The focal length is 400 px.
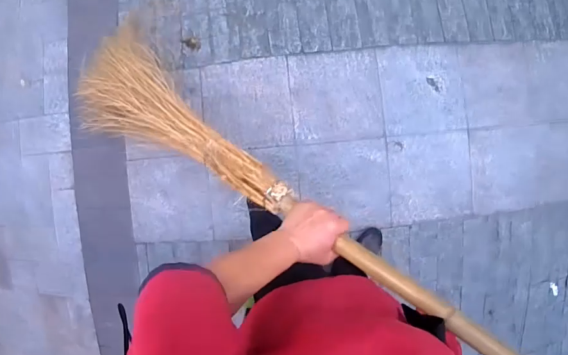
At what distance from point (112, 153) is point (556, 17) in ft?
6.043

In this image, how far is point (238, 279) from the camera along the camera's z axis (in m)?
0.468

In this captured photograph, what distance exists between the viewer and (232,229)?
4.359ft

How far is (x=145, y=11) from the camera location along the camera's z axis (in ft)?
4.312

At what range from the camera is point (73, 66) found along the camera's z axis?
136.4 centimetres

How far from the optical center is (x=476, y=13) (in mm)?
1236

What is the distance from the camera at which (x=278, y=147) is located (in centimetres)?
130.7

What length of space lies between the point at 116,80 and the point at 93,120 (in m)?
0.150

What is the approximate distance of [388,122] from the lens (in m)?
1.290

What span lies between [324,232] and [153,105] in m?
0.502

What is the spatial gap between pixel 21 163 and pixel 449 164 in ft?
5.474

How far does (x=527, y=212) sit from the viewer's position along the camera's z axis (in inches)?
50.52

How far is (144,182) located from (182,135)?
0.665 meters

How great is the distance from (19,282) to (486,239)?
6.363 ft

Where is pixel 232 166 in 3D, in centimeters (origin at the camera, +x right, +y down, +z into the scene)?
(-8.9, -1.9, 68.0)

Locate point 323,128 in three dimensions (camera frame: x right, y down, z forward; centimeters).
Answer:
(13.0, -15.8, 129.1)

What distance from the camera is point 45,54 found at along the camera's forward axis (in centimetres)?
136.9

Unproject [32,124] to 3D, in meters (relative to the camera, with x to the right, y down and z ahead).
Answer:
(-1.031, -0.207, 1.383)

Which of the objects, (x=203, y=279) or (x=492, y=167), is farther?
(x=492, y=167)
